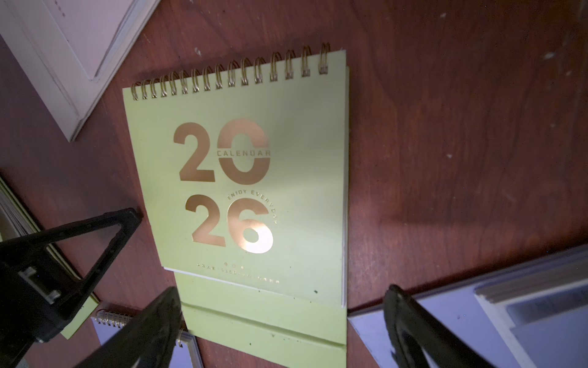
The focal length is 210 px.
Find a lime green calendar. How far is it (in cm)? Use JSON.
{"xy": [239, 134], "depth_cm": 12.7}
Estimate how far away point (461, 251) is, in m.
0.114
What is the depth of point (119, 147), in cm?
17.7
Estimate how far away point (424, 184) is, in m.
0.111
